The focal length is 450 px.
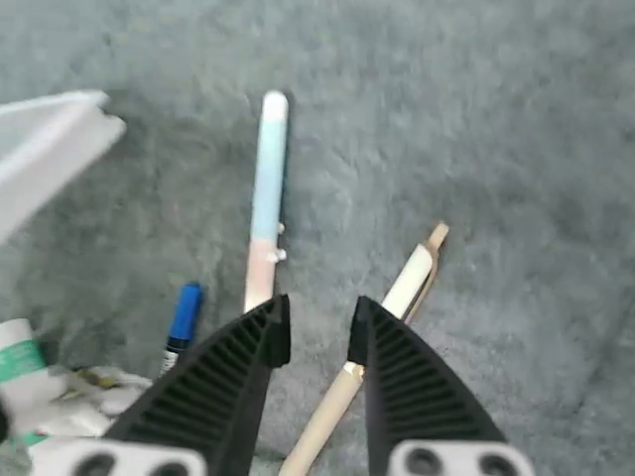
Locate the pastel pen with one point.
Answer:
[266, 189]

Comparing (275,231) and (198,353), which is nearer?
(198,353)

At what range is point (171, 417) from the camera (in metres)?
0.085

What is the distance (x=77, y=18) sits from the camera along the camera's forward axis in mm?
246

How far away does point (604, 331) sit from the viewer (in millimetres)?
188

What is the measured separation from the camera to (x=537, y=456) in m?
0.189

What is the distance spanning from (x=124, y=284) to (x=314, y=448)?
0.400 feet

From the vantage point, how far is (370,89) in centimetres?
21.3

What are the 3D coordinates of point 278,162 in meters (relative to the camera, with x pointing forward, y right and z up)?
(0.209, -0.022, 0.036)

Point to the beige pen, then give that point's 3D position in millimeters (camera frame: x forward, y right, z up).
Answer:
(401, 298), at (198, 33, -27)

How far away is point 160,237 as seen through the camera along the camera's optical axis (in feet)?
0.734

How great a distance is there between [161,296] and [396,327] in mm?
146

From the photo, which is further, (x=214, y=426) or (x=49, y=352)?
(x=49, y=352)

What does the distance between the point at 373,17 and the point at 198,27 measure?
3.53 inches

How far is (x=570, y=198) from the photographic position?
194 mm

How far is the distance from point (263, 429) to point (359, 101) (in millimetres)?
161

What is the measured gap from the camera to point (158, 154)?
228 millimetres

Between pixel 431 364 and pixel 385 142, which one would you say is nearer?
pixel 431 364

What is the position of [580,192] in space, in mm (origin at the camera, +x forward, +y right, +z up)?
(193, 110, 20)
